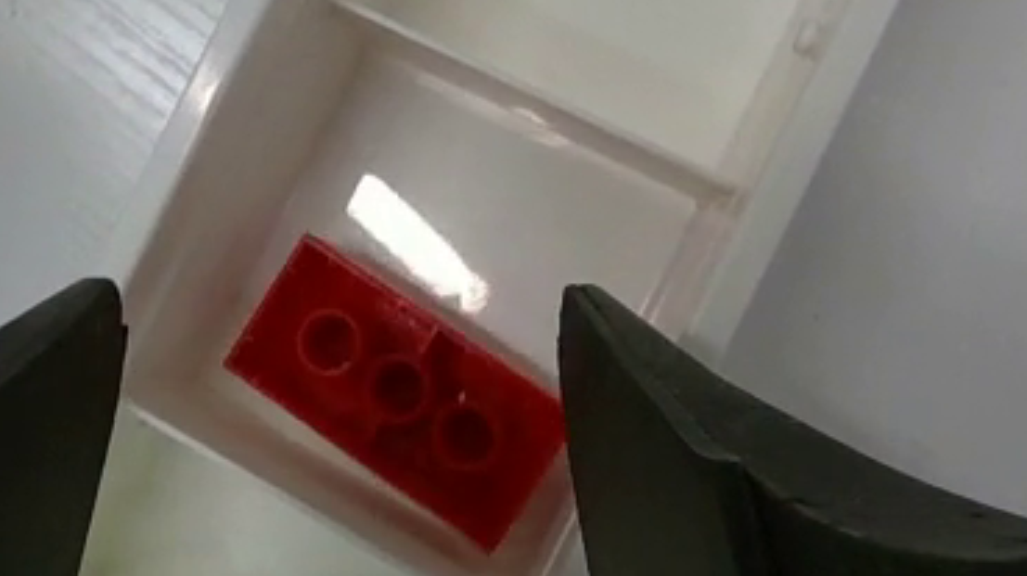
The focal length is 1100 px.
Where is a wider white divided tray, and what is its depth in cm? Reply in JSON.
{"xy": [549, 43], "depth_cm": 23.6}
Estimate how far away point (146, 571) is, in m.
0.24
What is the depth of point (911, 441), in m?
0.22
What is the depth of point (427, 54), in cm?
21.8
